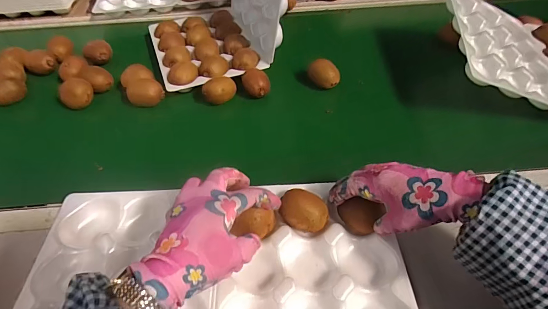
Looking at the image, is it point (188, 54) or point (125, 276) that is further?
point (188, 54)

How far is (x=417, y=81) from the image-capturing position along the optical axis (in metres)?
0.900

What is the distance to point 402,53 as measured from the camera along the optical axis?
907 mm

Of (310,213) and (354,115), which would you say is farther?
(354,115)

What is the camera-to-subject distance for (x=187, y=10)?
0.966 m

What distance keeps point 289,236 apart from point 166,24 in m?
0.658

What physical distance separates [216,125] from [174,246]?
0.482m

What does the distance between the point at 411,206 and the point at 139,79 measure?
55.5 centimetres

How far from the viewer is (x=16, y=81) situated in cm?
69.1

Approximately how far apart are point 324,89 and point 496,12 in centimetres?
42.0

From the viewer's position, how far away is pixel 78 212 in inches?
18.62

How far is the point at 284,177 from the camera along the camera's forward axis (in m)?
0.774

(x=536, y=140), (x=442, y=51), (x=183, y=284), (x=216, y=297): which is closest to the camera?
(x=183, y=284)

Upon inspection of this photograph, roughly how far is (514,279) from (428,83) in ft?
2.236

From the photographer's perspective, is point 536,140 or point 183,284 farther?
point 536,140

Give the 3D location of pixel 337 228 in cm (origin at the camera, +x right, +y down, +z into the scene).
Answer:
(8.1, 9.4, 43.6)

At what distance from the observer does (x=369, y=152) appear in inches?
27.76

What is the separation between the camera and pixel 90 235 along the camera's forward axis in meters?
0.461

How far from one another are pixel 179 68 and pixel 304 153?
12.54 inches

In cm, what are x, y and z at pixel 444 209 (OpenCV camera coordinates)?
(16.9, 5.5, 33.8)

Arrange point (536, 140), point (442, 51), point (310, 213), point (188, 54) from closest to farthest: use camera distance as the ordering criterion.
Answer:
1. point (310, 213)
2. point (536, 140)
3. point (188, 54)
4. point (442, 51)

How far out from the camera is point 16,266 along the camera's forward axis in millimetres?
466

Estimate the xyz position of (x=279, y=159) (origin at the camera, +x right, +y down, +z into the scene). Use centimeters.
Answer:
(1.2, 1.2, 77.1)
